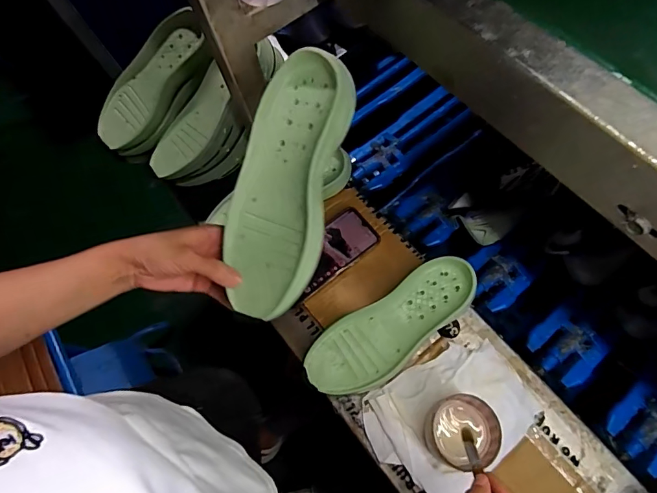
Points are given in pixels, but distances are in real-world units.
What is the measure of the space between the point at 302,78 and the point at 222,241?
0.179m

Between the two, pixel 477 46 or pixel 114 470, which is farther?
pixel 477 46

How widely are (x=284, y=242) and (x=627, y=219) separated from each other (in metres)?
0.285

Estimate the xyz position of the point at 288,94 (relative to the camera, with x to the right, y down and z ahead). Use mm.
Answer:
(-40, -152, 423)

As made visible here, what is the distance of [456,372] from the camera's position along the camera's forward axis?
573 mm

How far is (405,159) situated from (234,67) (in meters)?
0.363

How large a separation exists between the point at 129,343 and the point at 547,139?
1.219 meters

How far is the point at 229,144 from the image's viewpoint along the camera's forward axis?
0.666 m

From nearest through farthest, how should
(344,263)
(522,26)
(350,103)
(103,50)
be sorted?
1. (522,26)
2. (350,103)
3. (344,263)
4. (103,50)

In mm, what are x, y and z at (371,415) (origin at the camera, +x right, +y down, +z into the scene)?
(58, 221, 568)

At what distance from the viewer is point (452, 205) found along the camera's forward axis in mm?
656

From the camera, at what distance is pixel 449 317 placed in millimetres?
572

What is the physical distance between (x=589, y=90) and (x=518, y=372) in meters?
0.416

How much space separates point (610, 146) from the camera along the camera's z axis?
276 millimetres

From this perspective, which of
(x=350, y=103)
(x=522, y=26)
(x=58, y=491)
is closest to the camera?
(x=58, y=491)

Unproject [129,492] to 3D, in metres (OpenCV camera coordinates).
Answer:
(-0.101, 0.124, 0.229)

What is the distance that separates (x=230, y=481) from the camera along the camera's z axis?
0.402 metres

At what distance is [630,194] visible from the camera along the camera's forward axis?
0.291 metres

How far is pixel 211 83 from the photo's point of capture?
25.53 inches

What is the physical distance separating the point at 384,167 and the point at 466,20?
0.438 metres

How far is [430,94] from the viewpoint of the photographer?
79.7cm

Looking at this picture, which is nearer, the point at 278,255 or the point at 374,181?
the point at 278,255

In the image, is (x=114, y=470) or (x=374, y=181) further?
(x=374, y=181)
